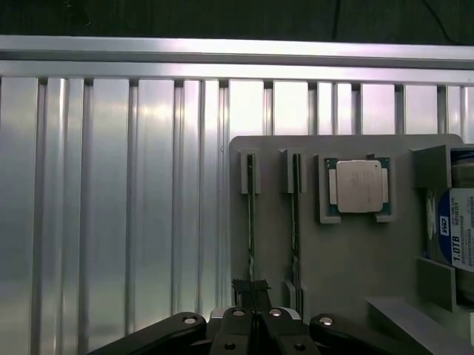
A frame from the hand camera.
I'm about to grab the square silver processor chip. How wide is it? Give it in m.
Approximately 0.043 metres.

Range to the square silver processor chip? Give it in m.
It's 0.237 metres away.

